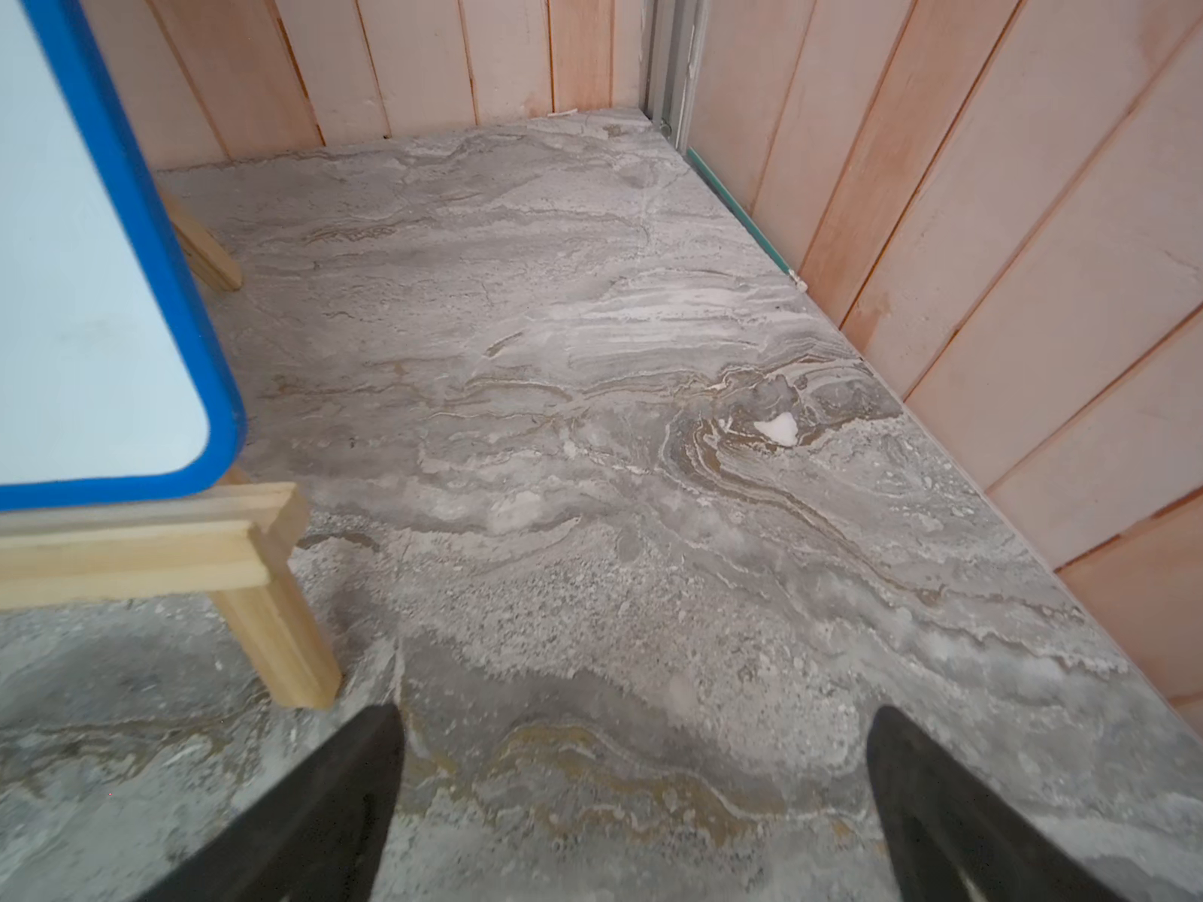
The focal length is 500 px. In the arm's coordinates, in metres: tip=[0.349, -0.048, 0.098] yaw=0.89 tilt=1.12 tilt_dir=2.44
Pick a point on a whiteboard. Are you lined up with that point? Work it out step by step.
Whiteboard: at (58, 273)
Spot straight below the gripper: (623, 788)
Gap right in the picture ≈ -0.112 m
Gap up in the picture ≈ 0.064 m
Picture right, in the arm's axes = (cos(yaw), sin(yaw)) = (cos(0.89), sin(0.89)) = (0.629, 0.777)
Picture up, in the arm's axes = (-sin(yaw), cos(yaw)) = (-0.777, 0.629)
Move = gap right × picture right + gap up × picture up = -0.112 × (0.629, 0.777) + 0.064 × (-0.777, 0.629) = (-0.120, -0.047) m
Target = tip + move = (0.349, -0.048) + (-0.120, -0.047) = (0.229, -0.095) m
Length of the move = √((-0.120)² + (-0.047)²) = 0.129 m
Lined up (within 0.02 m)? 0.129 ≥ 0.02, so no
